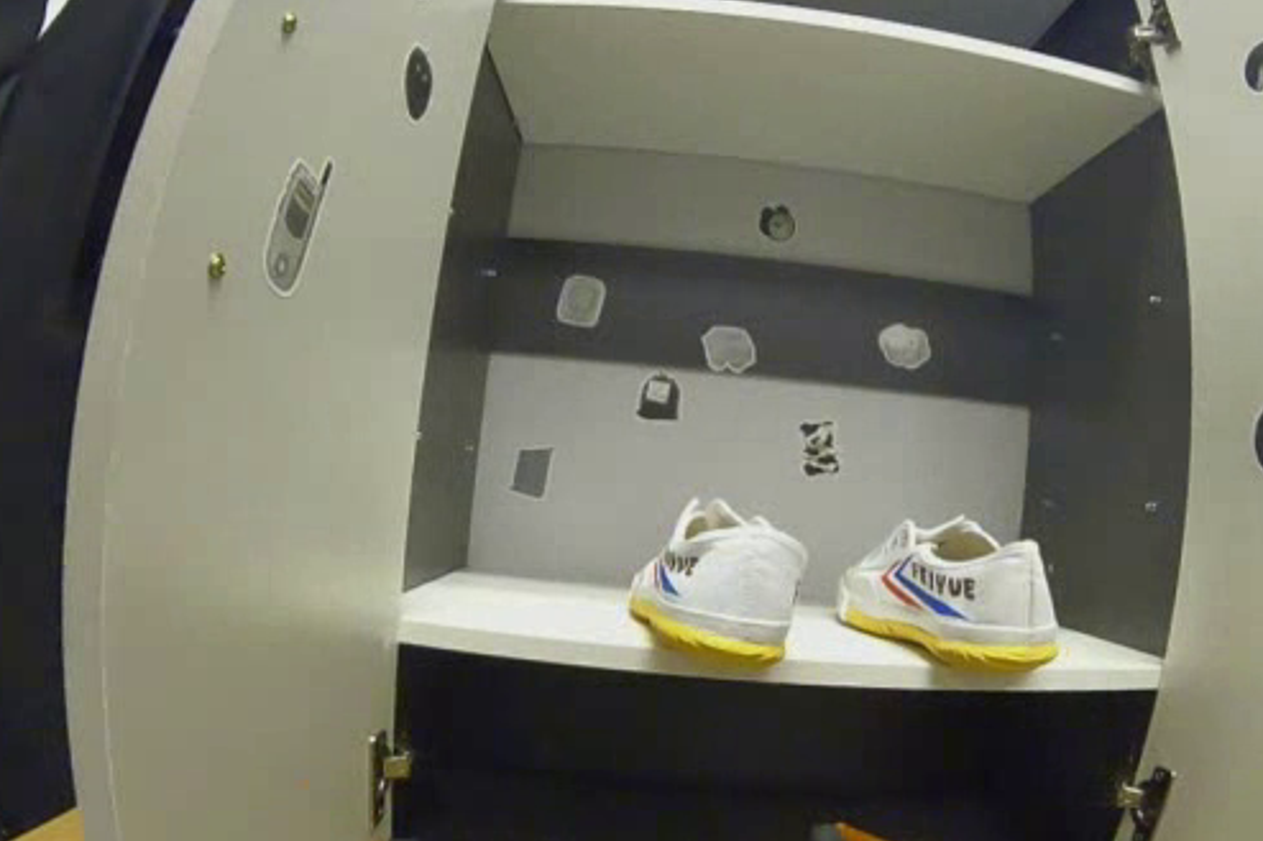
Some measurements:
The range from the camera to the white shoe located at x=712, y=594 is 15.6 in.
